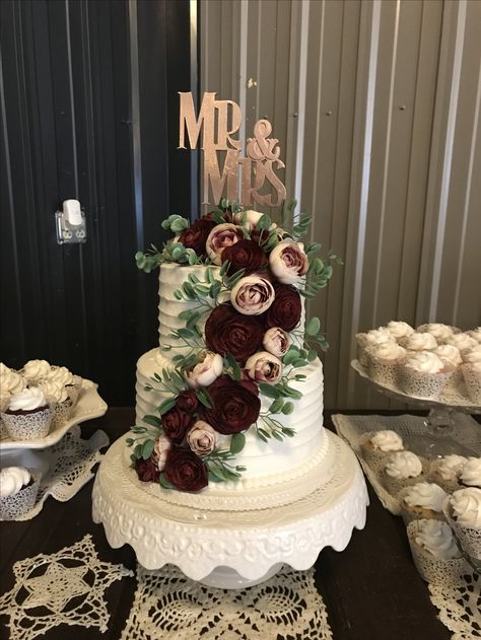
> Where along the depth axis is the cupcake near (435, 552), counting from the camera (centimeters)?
I'd say 104.9 cm.
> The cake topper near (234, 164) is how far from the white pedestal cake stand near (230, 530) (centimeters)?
Roughly 46.7 cm in a straight line.
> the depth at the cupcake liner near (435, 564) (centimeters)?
It's roughly 104.1 cm from the lens.
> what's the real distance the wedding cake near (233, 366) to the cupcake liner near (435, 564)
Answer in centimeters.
About 35.6 cm apart.
